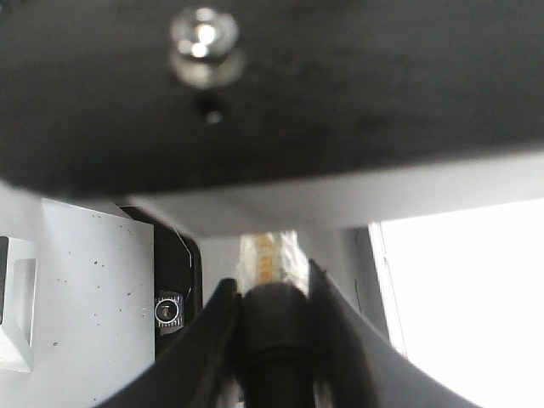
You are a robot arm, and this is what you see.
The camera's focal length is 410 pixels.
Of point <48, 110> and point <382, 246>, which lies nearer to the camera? point <48, 110>
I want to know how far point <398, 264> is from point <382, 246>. 2.7 cm
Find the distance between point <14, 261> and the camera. 40.3 cm
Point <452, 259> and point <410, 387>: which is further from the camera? point <452, 259>
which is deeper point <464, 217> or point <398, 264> point <398, 264>
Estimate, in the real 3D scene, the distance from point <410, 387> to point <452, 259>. 35.1 cm
